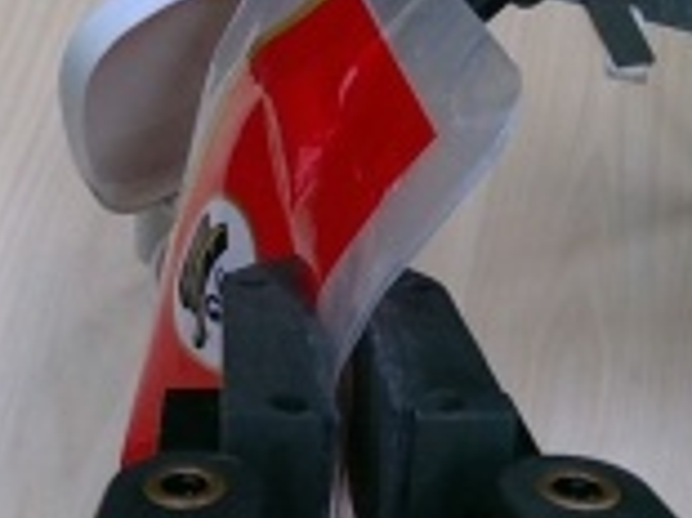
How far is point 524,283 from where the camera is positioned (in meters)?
0.423

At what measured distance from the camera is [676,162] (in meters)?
0.467

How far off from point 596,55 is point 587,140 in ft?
0.173

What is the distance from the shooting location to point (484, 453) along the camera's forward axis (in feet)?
0.272

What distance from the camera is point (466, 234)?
432 millimetres

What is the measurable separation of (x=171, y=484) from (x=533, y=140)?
0.407 m

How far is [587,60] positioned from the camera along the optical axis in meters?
0.491

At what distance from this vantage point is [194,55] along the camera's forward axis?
262 mm

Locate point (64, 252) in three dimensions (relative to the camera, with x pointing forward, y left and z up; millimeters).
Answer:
(400, 119, 3)

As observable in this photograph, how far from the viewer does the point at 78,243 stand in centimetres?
40.2

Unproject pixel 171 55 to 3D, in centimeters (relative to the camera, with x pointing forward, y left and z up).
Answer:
(25.6, 4.6, 5.3)

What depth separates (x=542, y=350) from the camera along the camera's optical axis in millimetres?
408

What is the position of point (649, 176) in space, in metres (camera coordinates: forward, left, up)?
(0.461, -0.137, 0.037)

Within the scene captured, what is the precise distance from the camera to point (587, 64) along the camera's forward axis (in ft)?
1.608
